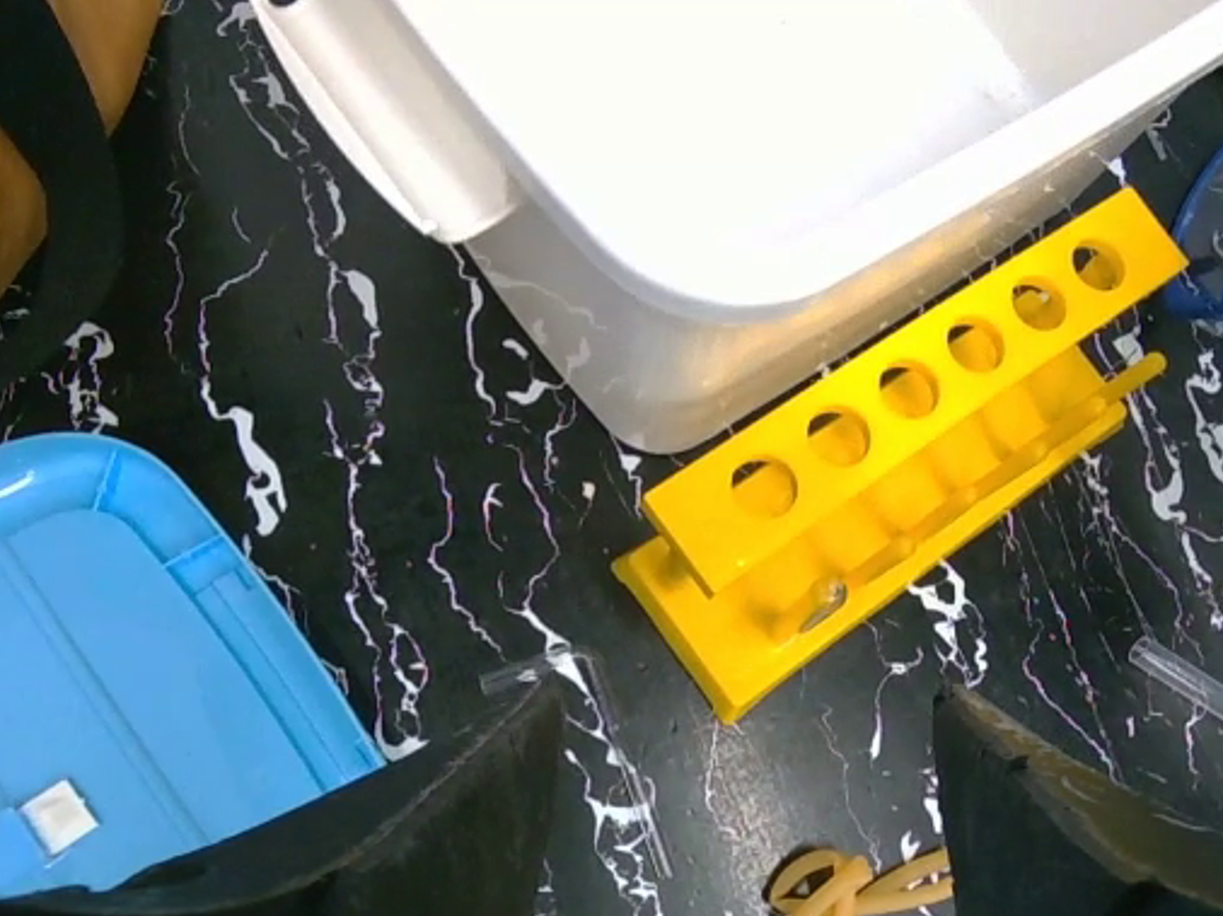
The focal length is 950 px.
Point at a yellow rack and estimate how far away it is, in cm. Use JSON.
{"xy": [953, 387], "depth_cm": 32.4}
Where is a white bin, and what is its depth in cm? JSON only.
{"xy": [706, 189], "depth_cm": 42.0}
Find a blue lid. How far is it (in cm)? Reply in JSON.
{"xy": [158, 709], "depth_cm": 32.5}
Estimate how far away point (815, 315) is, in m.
0.305
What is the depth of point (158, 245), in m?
0.370
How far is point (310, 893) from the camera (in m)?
0.068
